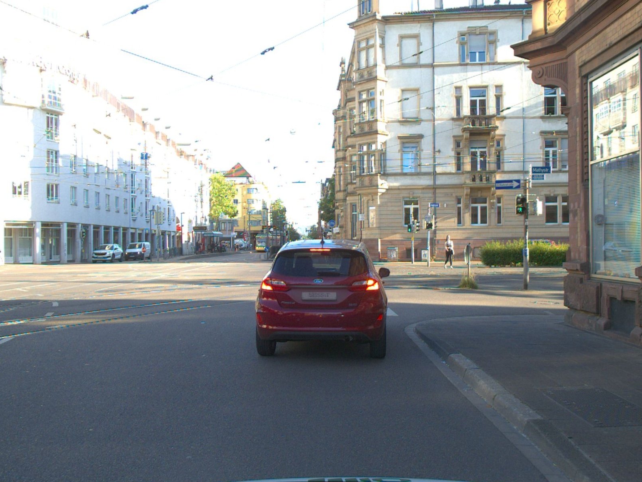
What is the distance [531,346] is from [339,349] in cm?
255

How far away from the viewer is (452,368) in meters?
7.75

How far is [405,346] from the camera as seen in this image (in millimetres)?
9218

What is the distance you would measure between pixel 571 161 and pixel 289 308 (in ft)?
19.8

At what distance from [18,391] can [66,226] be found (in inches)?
2139

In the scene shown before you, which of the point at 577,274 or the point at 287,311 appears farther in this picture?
the point at 577,274

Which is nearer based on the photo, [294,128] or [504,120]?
[294,128]

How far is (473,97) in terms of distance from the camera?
4885 cm

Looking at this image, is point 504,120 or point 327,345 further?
point 504,120

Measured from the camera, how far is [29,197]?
2106 inches

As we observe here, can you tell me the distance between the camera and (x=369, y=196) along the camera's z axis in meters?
50.1

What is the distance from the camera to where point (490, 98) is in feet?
159

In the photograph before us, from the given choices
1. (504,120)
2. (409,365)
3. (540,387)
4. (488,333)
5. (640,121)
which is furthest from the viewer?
(504,120)

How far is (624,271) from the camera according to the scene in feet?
31.8

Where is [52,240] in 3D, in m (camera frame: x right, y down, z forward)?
(-25.42, -0.07, 61.49)

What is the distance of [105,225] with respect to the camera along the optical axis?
222 feet

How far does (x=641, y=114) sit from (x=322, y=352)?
17.5ft

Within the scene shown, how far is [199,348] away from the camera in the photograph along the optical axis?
9.10 meters

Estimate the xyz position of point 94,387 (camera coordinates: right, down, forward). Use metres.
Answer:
(-2.37, 1.45, 6.80)

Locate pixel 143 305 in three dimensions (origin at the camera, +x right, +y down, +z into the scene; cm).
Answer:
(-421, 146, 1537)

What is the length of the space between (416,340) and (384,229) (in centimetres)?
3986

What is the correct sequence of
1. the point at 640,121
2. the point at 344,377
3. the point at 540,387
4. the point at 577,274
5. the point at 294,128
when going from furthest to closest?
the point at 294,128 > the point at 577,274 > the point at 640,121 > the point at 344,377 > the point at 540,387

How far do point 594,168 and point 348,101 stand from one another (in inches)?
1866
